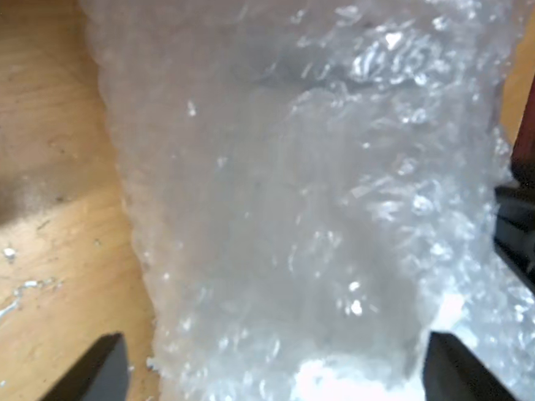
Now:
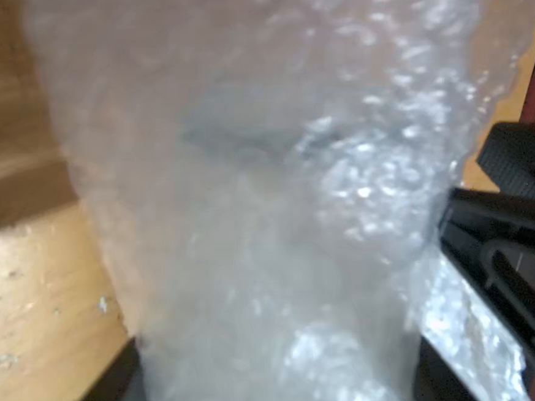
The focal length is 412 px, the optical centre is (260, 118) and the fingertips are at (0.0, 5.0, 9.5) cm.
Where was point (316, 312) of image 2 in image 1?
[342, 231]
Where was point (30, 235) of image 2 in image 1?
[77, 163]
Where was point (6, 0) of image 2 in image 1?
out of view
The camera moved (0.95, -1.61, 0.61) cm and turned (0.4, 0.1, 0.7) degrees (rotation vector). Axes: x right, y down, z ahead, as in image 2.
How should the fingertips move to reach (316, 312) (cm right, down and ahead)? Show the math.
In image 1: (342, 231)
Lens distortion: small
Without the rotation = (342, 231) rotated by (-0.4, -0.1, -0.7) degrees = (343, 233)
Disparity in y = 233 − 312 = -79 px
Pixels from centre = 233 − 118 = 115 px
Depth = (focal length × move down − pixels from centre × move ahead) / disparity = (412 × (-1.61) − 115 × 0.61) / (-79) = (-663.32 − 70.15) / (-79) = -733.47 / (-79) = 9.3 cm
Right of the camera ≈ 1.2 cm
Down from the camera ≈ 4.1 cm
Offset = (right, down, depth) − fingertips = (1.2, 4.1, 9.3) − (0.0, 5.0, 9.5) = (1.2, -0.9, -0.2) cm
Is that point where the fingertips would close? yes
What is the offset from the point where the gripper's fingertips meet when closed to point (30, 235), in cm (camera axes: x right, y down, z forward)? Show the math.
In image 1: (77, 163)
Lens distortion: small
Without the rotation = (77, 163) rotated by (-0.4, -0.1, -0.7) degrees = (77, 168)
Disparity in y = 168 − 235 = -67 px
Pixels from centre = 168 − 118 = 50 px
Depth = (focal length × move down − pixels from centre × move ahead) / disparity = (412 × (-1.61) − 50 × 0.61) / (-67) = (-663.32 − 30.5) / (-67) = -693.82 / (-67) = 10.4 cm
Right of the camera ≈ -5.8 cm
Down from the camera ≈ 2.7 cm
Offset = (right, down, depth) − fingertips = (-5.8, 2.7, 10.4) − (0.0, 5.0, 9.5) = (-5.8, -2.3, 0.9) cm
Is that point where the fingertips would close? no
